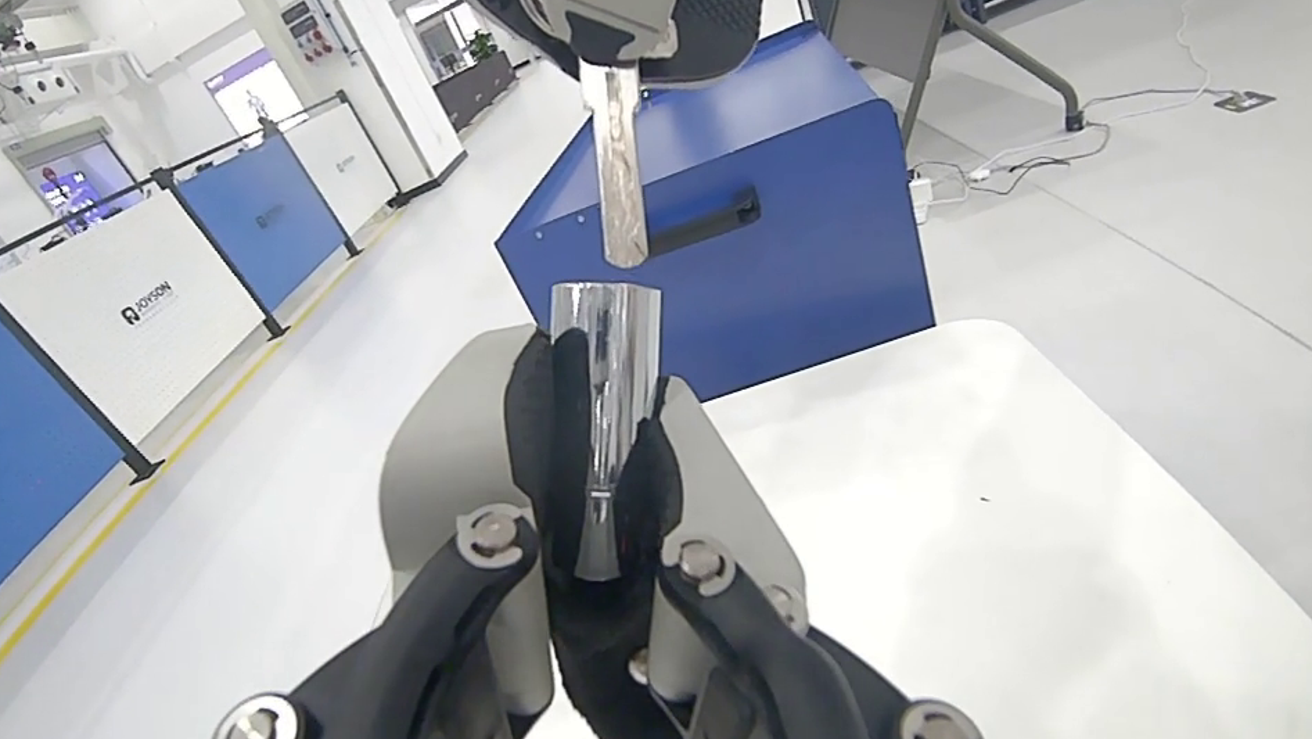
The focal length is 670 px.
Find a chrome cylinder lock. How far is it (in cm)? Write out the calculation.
Location: (600, 343)
Opposite edges: (606, 283), (606, 581)
Size in the image = 581 - 283 = 298 px
Physical size ≈ 5.0 cm
Depth = focal length × physical size / size in the image = 670 × 5.0 / 298 = 11.2 cm
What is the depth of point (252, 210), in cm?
436.2
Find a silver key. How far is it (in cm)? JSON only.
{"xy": [622, 182], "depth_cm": 12.3}
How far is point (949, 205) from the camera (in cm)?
210.8
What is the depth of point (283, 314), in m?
4.512
